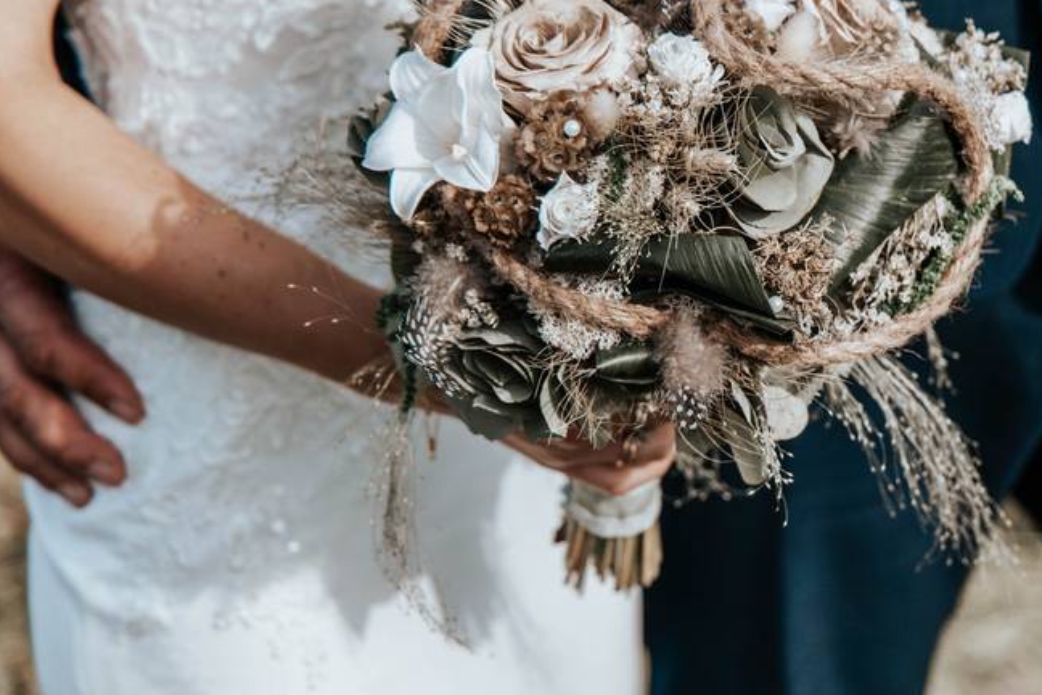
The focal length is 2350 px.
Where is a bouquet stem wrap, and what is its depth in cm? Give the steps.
Position in the image: (611, 534)
Edge pixels: (565, 517), (660, 554)
Apparent size = √((660 − 565)² + (554 − 517)²) = 102 px
Physical size ≈ 5.2 cm
Depth = focal length × physical size ÷ apparent size = 2350 × 5.2 ÷ 102 = 119.8 cm
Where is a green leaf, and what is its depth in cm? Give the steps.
Position in the image: (685, 272)
Edge pixels: (553, 246), (788, 324)
Apparent size = √((788 − 553)² + (324 − 246)²) = 248 px
Physical size ≈ 10.1 cm
Depth = focal length × physical size ÷ apparent size = 2350 × 10.1 ÷ 248 = 95.7 cm
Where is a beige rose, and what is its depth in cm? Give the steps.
Position in the image: (562, 45)
Edge pixels: (494, 58), (639, 31)
Apparent size = √((639 − 494)² + (58 − 31)²) = 147 px
Physical size ≈ 6.1 cm
Depth = focal length × physical size ÷ apparent size = 2350 × 6.1 ÷ 147 = 97.5 cm
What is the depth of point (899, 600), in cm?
148.0
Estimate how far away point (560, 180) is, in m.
0.962
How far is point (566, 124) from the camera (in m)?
0.965
